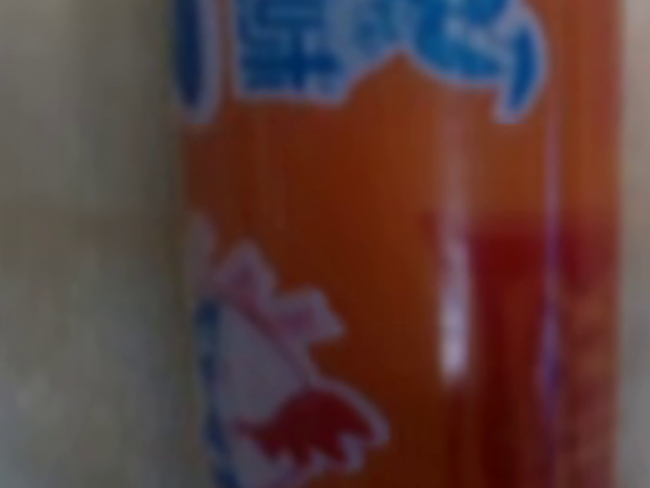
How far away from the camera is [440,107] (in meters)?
0.090

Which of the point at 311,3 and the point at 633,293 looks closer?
the point at 311,3

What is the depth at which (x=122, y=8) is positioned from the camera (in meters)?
0.108

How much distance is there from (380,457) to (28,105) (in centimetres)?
3.6

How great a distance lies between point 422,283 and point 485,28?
0.016 metres

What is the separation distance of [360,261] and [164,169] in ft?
0.078

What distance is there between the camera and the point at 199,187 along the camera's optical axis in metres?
0.096

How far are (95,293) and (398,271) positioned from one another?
29 millimetres

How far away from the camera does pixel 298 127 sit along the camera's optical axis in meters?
0.091

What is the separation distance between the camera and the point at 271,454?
96 millimetres

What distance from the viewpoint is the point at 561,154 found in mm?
93

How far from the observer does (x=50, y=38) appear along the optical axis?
0.354ft

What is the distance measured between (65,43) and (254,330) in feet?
0.088

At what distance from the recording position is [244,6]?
0.091 m

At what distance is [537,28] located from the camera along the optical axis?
0.299 ft

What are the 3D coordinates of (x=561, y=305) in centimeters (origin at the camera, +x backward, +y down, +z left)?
(-9.4, 0.4, -1.5)

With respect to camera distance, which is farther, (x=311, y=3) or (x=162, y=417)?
(x=162, y=417)

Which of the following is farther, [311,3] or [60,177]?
[60,177]

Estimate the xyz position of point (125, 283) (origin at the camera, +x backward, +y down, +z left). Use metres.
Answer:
(-0.111, 0.003, 0.014)

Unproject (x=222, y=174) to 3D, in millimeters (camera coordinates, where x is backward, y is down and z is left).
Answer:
(-94, -4, 6)

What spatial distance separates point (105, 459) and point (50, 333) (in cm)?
1.0
